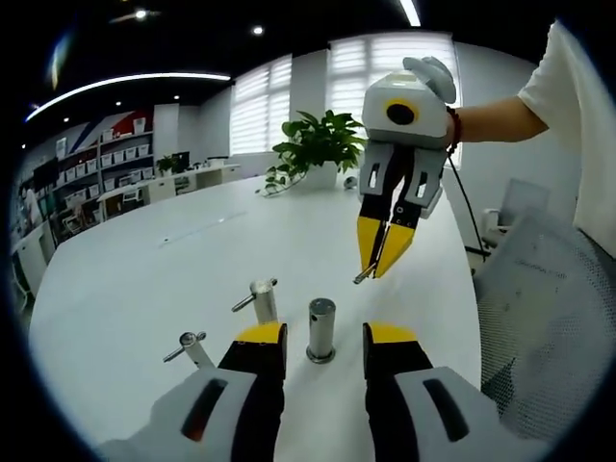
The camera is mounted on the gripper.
Does the surface at (296, 292) appear deeper in the image than the surface at (292, 115)? Write 1 for yes and 0 for no.
Answer:
0
Which is closest to the camera between the surface at (255, 133) and the surface at (423, 225)?
Answer:
surface at (423, 225)
which one is more distant the surface at (216, 304) or the surface at (238, 162)
Answer:
surface at (238, 162)
Any idea how far the surface at (216, 304) is from the surface at (296, 292) (inches)? Round it. Digits only.
Answer:
4
Give me the depth of the surface at (458, 348). In inches, please. Round it. Digits only.
Answer:
6
